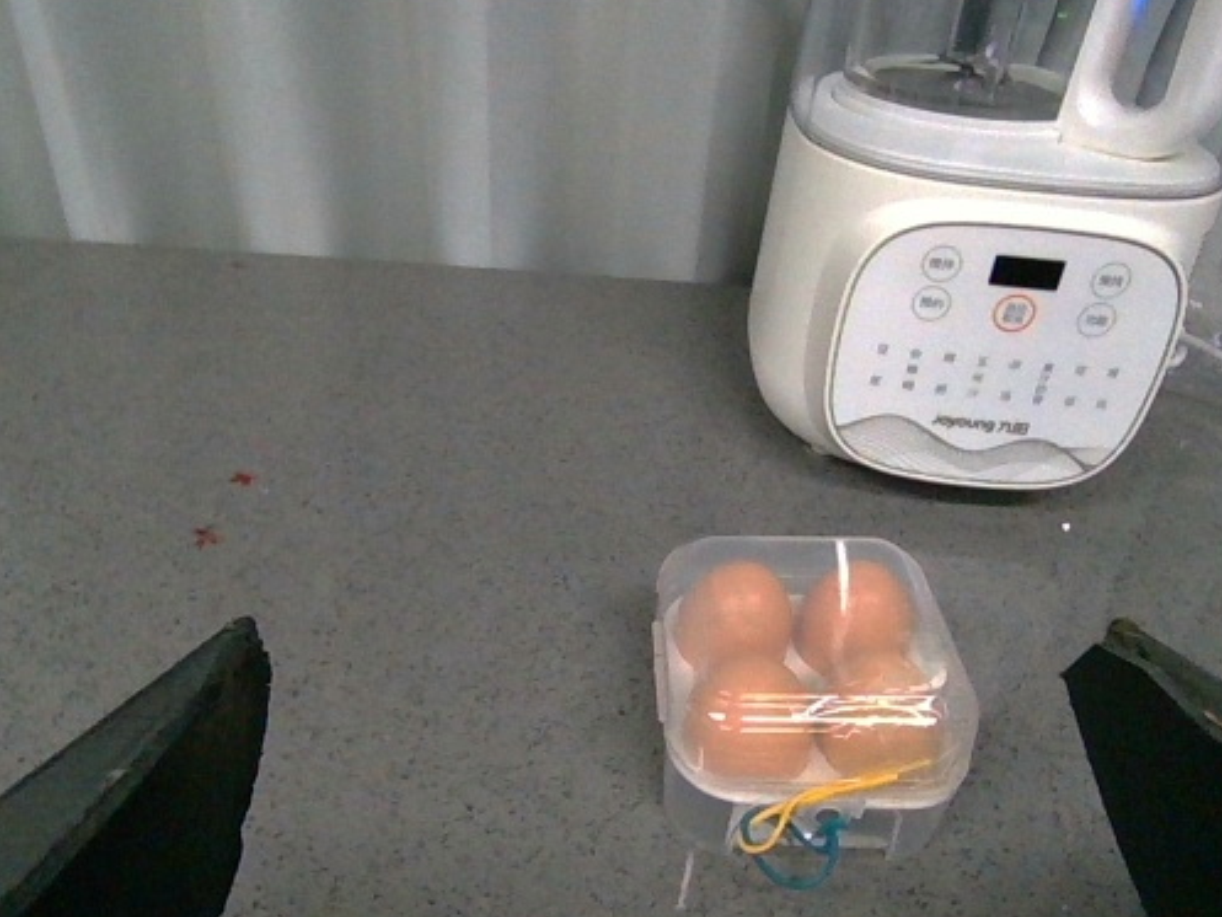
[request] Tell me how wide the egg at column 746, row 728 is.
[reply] 3.7 centimeters
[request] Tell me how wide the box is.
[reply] 10.4 centimeters
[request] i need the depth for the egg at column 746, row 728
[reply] 30.6 centimeters
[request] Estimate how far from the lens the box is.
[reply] 34.2 centimeters
